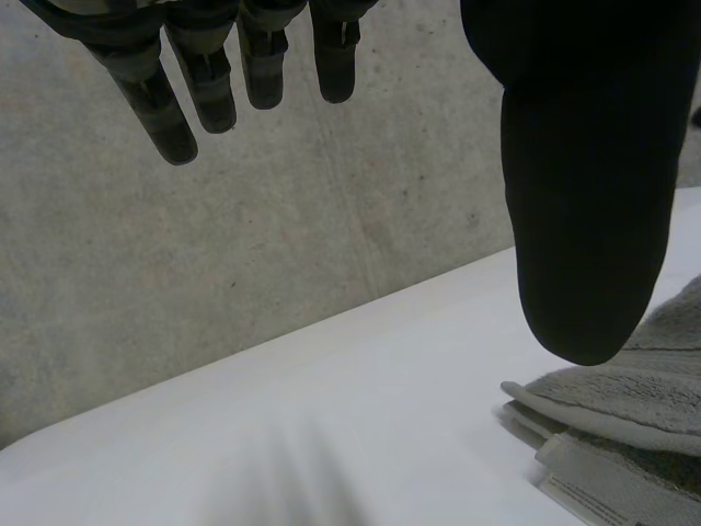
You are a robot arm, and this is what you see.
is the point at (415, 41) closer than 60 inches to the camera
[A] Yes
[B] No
A
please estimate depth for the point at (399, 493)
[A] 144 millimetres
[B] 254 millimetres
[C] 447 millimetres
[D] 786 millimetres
B
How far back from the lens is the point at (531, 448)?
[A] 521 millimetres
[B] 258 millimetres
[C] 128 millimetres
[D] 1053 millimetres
B
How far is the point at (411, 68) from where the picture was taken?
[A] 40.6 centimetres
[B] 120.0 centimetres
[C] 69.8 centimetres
C
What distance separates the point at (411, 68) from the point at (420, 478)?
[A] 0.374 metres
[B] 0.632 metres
B
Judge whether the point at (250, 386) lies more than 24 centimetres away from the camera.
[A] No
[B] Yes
B
